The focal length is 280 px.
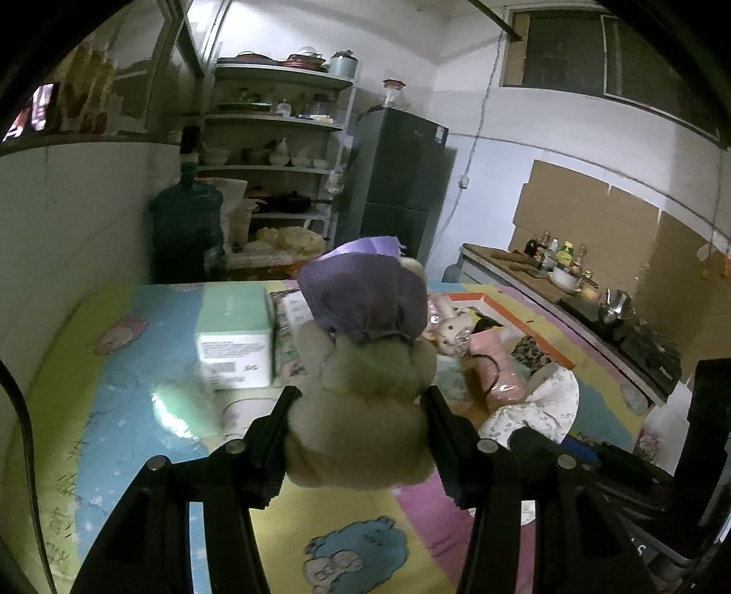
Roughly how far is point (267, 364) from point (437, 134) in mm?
2082

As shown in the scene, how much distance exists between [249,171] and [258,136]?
275 millimetres

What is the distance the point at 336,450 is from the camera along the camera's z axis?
0.082m

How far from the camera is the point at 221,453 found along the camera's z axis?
2.74 inches

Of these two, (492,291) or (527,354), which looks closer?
(527,354)

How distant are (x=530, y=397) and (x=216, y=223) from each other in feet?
3.236

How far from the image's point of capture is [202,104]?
3.912 ft

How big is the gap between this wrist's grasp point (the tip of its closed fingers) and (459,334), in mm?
217

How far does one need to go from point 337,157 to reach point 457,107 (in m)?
1.185

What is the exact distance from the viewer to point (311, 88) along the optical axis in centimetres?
159.2

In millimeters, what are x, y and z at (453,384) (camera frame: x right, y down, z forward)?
(89, 64, 260)

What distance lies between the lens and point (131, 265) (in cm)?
55.5

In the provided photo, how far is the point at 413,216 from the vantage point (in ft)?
6.831

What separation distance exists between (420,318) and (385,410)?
0.134 feet

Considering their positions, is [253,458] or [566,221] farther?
[566,221]

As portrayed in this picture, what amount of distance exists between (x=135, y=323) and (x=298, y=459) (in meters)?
0.337

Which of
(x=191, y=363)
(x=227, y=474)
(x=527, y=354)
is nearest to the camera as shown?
(x=227, y=474)

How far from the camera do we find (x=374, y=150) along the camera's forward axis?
1652 millimetres

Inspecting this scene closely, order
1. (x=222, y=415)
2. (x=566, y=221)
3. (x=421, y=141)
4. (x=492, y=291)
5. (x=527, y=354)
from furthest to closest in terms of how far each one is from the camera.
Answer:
(x=421, y=141) → (x=566, y=221) → (x=492, y=291) → (x=527, y=354) → (x=222, y=415)

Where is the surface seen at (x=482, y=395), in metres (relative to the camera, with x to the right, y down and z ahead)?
(0.136, 0.087, 0.291)

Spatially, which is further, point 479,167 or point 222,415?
point 479,167

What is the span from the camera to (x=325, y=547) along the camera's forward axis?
137mm

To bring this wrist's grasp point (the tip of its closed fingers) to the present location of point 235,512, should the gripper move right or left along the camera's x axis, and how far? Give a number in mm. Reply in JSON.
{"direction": "left", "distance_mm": 29}

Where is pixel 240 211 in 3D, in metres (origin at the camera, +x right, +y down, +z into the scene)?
(-0.587, -0.514, 1.188)

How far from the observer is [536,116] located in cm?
120.8

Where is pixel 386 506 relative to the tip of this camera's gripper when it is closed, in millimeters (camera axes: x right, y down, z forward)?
(17, 102, 40)

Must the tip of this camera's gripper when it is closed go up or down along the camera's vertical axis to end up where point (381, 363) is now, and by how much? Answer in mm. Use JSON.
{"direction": "up", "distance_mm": 19}
